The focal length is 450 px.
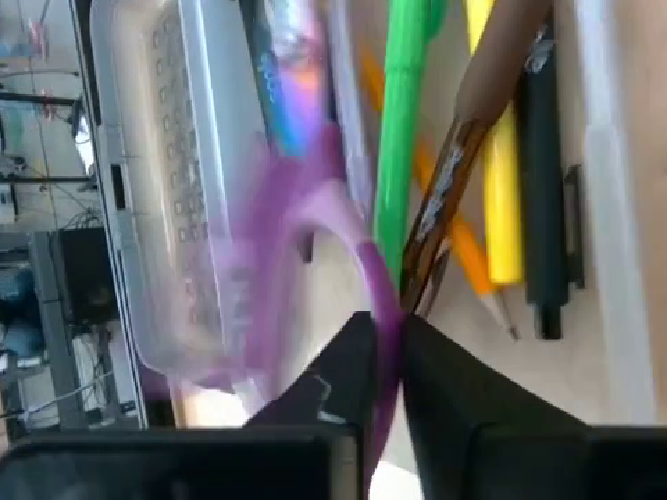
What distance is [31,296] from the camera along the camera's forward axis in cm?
262.1

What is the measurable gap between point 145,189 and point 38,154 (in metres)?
4.35

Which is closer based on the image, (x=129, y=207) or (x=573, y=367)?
(x=573, y=367)

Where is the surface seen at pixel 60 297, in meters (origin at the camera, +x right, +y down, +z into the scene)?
(-1.476, 0.260, 2.456)

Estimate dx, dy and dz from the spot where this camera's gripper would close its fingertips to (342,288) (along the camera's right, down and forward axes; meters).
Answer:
(-0.009, -0.005, 0.068)

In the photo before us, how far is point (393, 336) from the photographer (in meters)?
0.10

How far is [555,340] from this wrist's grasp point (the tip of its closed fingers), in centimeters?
4.8

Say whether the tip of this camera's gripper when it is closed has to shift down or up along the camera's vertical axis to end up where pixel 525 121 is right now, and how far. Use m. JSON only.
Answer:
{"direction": "up", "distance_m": 0.053}

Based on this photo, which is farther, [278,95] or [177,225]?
[177,225]

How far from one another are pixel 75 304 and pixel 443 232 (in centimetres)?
261.6

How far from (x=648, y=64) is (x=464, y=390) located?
87 millimetres

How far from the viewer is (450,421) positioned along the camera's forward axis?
66 millimetres

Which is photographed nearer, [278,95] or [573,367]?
[573,367]

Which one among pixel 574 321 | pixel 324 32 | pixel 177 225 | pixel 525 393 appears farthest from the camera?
pixel 177 225

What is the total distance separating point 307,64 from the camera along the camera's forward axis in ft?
0.50

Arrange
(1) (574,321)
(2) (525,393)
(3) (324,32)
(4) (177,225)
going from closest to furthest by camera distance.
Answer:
(2) (525,393) < (1) (574,321) < (3) (324,32) < (4) (177,225)

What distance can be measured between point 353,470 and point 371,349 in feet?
0.15

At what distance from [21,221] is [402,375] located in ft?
15.30

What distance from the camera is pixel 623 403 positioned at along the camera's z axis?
109 mm

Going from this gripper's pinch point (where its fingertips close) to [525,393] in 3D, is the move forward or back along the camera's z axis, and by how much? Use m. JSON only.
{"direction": "back", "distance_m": 0.043}

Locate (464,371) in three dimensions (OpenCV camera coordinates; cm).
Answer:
(2.2, 2.0, 7.4)

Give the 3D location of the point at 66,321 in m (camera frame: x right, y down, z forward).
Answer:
(-1.418, 0.380, 2.406)

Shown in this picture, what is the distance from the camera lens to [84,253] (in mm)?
2393

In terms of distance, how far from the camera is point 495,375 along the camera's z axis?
0.236 feet

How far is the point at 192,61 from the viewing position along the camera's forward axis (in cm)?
17.6

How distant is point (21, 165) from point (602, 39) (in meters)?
5.01

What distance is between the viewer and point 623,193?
105mm
